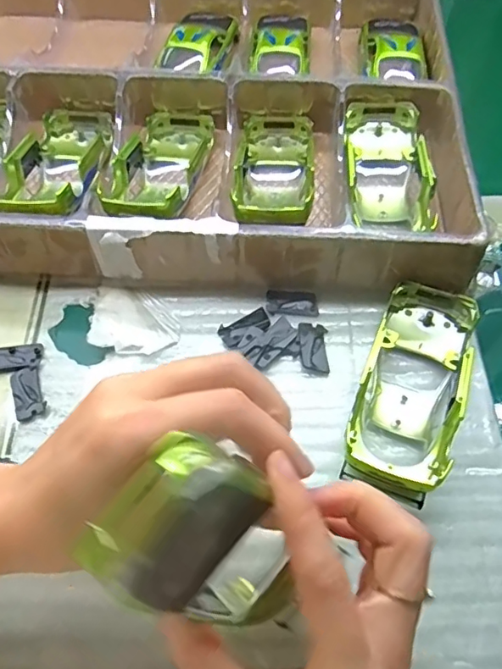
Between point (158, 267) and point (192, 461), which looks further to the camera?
point (158, 267)

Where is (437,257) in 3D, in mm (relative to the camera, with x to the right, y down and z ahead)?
(112, -46, 317)

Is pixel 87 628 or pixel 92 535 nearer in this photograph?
pixel 92 535

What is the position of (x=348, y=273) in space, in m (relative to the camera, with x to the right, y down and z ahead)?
(0.062, -0.038, 0.336)

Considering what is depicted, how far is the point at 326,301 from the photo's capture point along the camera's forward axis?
34.6cm

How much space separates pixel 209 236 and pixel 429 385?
6.20 inches

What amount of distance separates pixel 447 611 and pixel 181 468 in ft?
0.610

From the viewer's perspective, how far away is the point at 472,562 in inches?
10.51

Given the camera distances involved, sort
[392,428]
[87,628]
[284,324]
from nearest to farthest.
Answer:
[87,628] → [392,428] → [284,324]

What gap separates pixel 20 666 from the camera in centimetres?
24.4

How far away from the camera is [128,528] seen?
0.475 ft

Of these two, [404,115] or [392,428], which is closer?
[392,428]

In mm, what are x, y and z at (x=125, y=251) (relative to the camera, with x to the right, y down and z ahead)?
(-77, -51, 324)

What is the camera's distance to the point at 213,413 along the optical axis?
0.573ft

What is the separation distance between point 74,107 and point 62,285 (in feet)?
0.538

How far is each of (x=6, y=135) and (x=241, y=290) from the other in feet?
0.692

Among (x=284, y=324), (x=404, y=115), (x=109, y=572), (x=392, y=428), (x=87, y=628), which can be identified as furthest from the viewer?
(x=404, y=115)

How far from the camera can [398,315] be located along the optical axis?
13.21 inches

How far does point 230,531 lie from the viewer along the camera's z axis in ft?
0.542

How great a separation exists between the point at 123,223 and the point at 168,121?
0.144m

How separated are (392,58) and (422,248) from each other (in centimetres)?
20.9

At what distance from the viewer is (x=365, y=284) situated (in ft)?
1.123

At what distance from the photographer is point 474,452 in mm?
294
